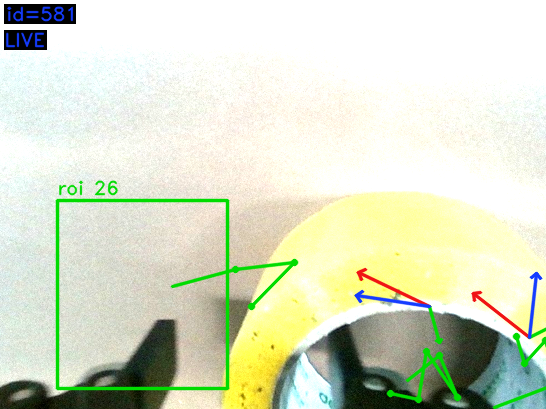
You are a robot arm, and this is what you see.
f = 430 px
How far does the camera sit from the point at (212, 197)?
159 mm
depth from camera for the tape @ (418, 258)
104 mm
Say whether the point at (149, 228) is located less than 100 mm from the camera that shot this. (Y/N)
N
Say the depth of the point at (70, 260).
179 mm
